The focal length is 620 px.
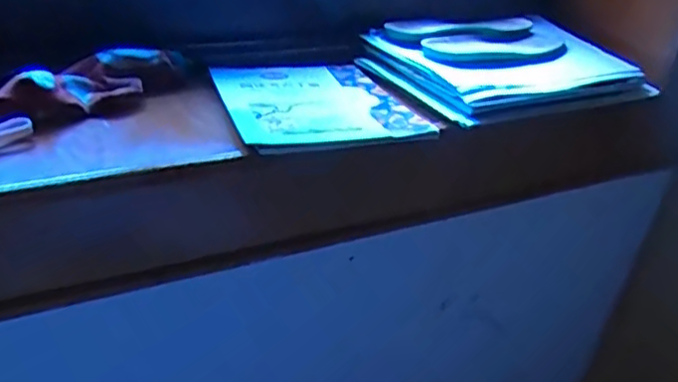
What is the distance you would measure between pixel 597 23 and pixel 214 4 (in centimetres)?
52.1

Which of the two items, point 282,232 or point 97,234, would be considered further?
point 282,232

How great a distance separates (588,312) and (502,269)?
0.261m

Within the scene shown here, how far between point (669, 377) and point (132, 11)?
2.917 feet

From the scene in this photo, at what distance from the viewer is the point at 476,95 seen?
25.75 inches

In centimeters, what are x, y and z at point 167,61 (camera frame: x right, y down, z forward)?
(-17.8, -13.5, 64.9)

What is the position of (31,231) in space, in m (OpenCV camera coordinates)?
(-0.238, 0.031, 0.484)

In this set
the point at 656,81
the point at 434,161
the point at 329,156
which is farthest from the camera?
the point at 656,81

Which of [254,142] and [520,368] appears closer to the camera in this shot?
[254,142]

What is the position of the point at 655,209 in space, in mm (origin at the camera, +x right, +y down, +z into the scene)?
(468, 27, 923)

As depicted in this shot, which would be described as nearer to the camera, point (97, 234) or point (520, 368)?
point (97, 234)

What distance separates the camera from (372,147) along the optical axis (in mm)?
590

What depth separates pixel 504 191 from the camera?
738 millimetres

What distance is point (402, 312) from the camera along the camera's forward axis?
31.21 inches

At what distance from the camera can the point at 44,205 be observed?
48.0 cm

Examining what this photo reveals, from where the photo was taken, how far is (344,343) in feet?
2.544

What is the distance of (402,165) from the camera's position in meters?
0.618

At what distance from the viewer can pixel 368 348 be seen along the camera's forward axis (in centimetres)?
80.5

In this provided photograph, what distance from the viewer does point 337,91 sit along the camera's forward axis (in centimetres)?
68.6

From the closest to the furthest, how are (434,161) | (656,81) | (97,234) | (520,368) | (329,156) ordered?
1. (97,234)
2. (329,156)
3. (434,161)
4. (656,81)
5. (520,368)

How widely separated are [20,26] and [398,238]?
0.427m

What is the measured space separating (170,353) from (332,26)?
1.384ft

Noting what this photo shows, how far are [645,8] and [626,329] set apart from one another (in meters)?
0.503
